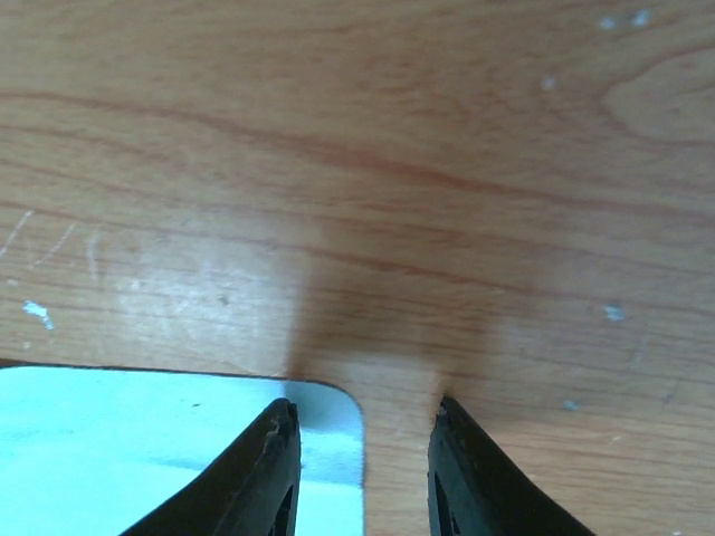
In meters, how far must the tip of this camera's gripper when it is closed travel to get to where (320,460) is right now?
0.020

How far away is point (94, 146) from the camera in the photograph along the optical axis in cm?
7.4

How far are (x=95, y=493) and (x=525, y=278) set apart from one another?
0.126 meters

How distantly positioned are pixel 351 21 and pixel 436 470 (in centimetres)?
8.4

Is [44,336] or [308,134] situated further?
[44,336]

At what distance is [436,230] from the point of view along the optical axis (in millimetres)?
76

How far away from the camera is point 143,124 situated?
0.072 metres

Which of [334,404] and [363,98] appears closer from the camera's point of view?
[363,98]

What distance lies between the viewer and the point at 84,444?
11.1cm

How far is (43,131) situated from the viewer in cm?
7.4

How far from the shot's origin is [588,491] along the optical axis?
0.102 m

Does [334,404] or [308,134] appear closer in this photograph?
[308,134]

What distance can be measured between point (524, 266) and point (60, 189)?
8.5 cm

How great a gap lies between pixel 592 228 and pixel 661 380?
3.8 cm

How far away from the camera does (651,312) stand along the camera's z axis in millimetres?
79

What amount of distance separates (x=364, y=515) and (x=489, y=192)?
90 millimetres

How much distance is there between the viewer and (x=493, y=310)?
82 mm

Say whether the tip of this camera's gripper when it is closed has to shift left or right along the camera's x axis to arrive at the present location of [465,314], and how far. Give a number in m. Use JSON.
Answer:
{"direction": "right", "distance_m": 0.019}

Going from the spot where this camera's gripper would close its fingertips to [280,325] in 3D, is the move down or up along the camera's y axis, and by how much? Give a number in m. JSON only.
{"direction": "up", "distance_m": 0.021}

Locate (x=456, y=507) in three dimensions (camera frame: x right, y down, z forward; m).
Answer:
(0.017, 0.040, 0.072)

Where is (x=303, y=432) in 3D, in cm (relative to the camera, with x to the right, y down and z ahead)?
(-1.3, 3.9, 10.1)

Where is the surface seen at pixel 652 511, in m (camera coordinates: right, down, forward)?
(0.071, 0.059, 0.103)

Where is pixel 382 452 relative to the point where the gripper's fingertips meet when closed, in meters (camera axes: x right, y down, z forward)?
(0.004, 0.011, 0.007)

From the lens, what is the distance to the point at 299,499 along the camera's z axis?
0.368 ft

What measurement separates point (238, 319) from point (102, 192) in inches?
1.35
